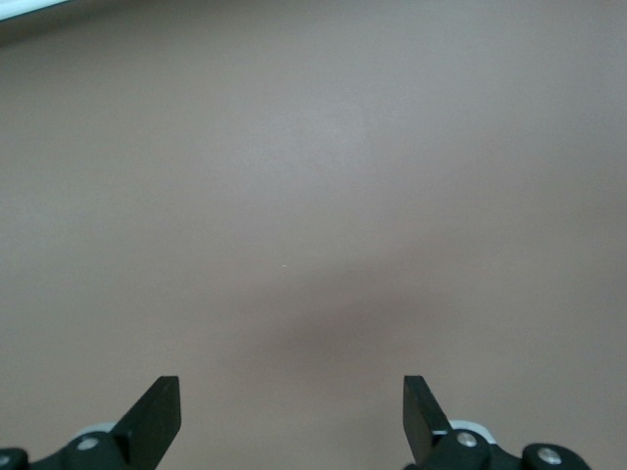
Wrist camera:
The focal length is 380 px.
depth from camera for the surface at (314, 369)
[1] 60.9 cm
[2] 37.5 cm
[1] 60.9 cm
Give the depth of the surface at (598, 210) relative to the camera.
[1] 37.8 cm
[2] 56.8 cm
[2] 56.8 cm
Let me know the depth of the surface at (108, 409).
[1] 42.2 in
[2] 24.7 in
[2] 24.7 in
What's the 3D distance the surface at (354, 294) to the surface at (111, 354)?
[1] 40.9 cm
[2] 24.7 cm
[1] 40.9 cm
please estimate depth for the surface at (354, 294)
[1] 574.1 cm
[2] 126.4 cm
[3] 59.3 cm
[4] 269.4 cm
[3] 59.3 cm
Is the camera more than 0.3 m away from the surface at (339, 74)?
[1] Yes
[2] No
[1] Yes
